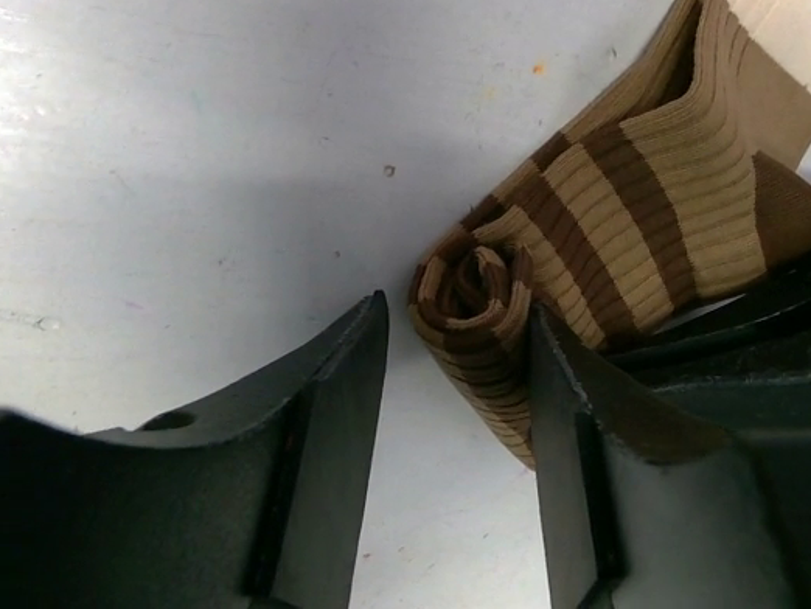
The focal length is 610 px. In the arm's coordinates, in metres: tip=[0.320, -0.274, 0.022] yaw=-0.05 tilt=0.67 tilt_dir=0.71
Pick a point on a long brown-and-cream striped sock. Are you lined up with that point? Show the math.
Long brown-and-cream striped sock: pixel (665, 198)
Where the gripper would land if lowered straight down: (455, 312)
Gap right in the image: about 0.062 m
Gap up in the image: about 0.020 m
Image right, in the arm's axes = (cos(yaw), sin(yaw)) = (cos(-0.05), sin(-0.05)) = (0.999, -0.050)
Image up, in the arm's axes = (-sin(yaw), cos(yaw)) = (0.050, 0.999)
Move = gap right * image right + gap up * image up = 0.062 * (0.999, -0.050) + 0.020 * (0.050, 0.999) = (0.063, 0.017) m
New position = tip + move = (0.320, -0.274) + (0.063, 0.017) = (0.383, -0.257) m
Distance to move = sqrt(0.063^2 + 0.017^2) = 0.065 m
Lined up (within 0.02 m)? 0.065 >= 0.02, so no
